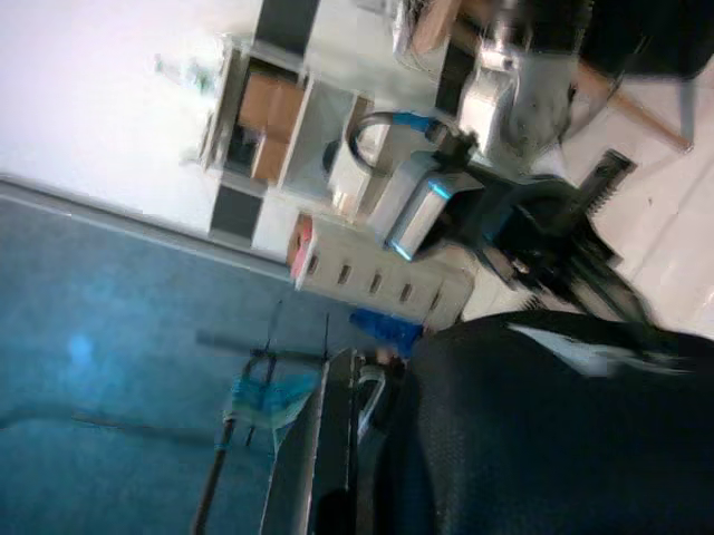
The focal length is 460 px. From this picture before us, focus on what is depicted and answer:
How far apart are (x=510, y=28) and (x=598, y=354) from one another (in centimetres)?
23.0

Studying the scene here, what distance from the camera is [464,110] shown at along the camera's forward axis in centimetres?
30.6

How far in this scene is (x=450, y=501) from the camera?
0.073 meters

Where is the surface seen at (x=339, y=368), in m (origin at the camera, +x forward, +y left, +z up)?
(0.093, 0.005, -0.020)

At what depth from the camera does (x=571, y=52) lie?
273 mm

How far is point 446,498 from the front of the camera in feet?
0.243

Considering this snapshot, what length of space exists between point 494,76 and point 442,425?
0.256 meters

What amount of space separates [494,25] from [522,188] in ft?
0.413

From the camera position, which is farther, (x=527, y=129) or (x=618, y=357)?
(x=527, y=129)

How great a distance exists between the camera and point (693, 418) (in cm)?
10.2

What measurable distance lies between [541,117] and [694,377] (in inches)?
8.72

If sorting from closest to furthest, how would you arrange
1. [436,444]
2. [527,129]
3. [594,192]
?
[436,444] → [594,192] → [527,129]

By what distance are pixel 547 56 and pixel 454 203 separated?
0.137m

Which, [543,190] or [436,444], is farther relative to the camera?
[543,190]

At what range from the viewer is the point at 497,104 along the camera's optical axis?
0.281 m

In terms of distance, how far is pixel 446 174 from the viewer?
20.9cm

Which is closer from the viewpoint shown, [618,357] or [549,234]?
[618,357]

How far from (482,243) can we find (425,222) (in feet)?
0.132

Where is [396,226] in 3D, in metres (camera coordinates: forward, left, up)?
(0.207, -0.016, 0.019)

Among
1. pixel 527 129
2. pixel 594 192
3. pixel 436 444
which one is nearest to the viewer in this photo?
pixel 436 444

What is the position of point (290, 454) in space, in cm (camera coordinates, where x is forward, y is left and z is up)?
(7.8, 1.2, -3.2)

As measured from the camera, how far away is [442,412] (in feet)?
0.286

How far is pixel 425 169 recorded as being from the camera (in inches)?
8.14
